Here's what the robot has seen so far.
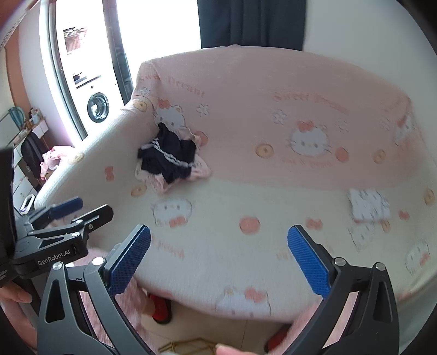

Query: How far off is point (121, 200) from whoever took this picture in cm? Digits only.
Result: 52.0
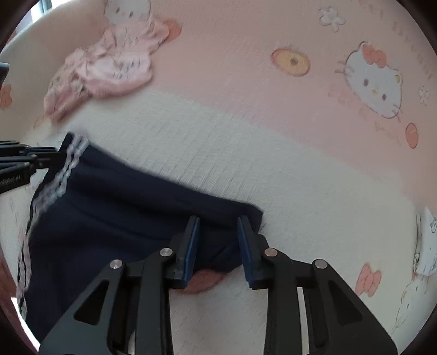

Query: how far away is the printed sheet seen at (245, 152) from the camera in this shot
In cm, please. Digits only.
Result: 14.5
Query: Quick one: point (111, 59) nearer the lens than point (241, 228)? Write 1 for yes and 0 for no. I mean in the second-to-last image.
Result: 0
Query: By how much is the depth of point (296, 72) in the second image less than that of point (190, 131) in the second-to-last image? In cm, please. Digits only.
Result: 49.5
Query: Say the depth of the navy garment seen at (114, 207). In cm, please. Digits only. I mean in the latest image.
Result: 11.9
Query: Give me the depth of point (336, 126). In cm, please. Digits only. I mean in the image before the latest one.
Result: 51.0
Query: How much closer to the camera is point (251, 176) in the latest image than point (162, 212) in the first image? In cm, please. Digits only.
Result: 37.4
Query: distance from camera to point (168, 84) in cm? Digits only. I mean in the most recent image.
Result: 19.3
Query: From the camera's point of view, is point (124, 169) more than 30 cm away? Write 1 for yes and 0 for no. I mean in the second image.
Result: 0
